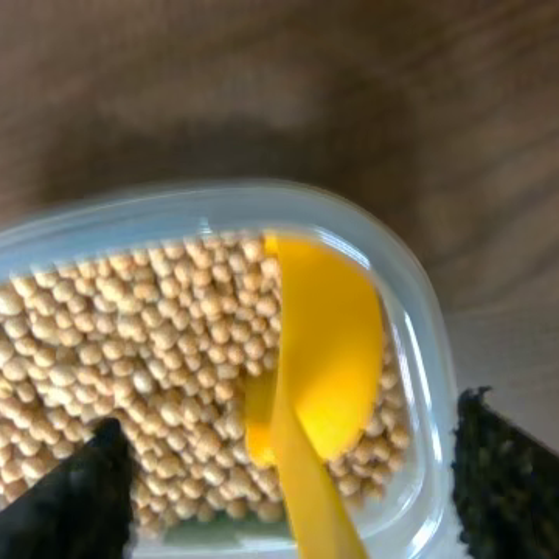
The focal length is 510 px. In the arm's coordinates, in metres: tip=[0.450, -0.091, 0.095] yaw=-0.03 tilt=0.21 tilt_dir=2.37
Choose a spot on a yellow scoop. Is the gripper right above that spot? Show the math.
Yellow scoop: at (308, 402)
Going straight down, the gripper lands at: (300, 369)
Error right in the image ≈ 0.002 m
Error up in the image ≈ -0.009 m
Image right, in the arm's axes = (cos(yaw), sin(yaw)) = (cos(-0.03), sin(-0.03)) = (1.000, -0.030)
Image up, in the arm's axes = (-sin(yaw), cos(yaw)) = (0.030, 1.000)
Move = error right × image right + error up × image up = 0.002 × (1.000, -0.030) + (-0.009) × (0.030, 1.000) = (0.002, -0.009) m
New position = tip + move = (0.450, -0.091) + (0.002, -0.009) = (0.452, -0.100) m
Length of the move = √(0.002² + (-0.009)²) = 0.009 m
Lined up (within 0.02 m)? 0.009 < 0.02, so yes
